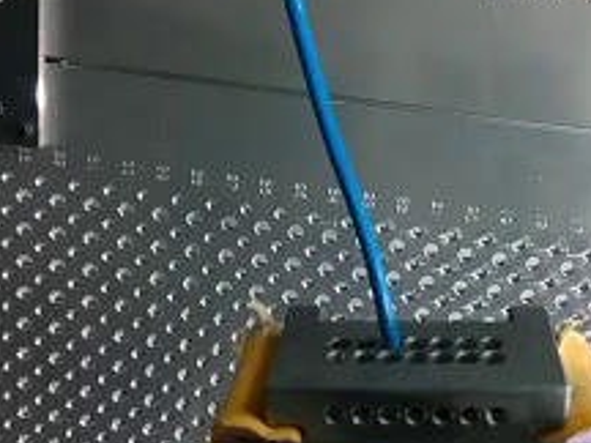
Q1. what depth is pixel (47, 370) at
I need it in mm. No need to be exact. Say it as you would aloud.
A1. Five hundred thirty-six millimetres.

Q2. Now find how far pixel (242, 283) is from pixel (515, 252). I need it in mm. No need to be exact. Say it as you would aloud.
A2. One hundred sixty-three millimetres.

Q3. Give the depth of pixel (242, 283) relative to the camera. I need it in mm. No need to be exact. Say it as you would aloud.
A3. Four hundred ninety-eight millimetres.

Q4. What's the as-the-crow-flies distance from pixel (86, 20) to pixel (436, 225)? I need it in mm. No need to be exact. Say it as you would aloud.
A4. Two hundred twenty-four millimetres.

